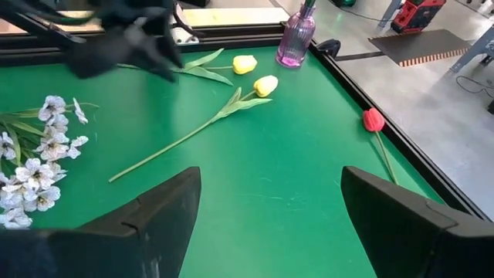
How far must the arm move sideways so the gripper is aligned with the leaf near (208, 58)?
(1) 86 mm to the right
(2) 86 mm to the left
2
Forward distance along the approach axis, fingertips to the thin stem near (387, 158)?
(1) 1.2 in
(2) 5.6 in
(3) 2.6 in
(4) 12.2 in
4
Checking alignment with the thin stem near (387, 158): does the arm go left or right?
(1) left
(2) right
2
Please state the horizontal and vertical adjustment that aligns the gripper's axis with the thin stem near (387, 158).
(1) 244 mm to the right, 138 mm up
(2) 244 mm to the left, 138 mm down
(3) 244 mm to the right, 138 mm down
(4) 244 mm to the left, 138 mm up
3
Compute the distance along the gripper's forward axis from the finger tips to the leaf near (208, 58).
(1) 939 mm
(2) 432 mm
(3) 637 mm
2
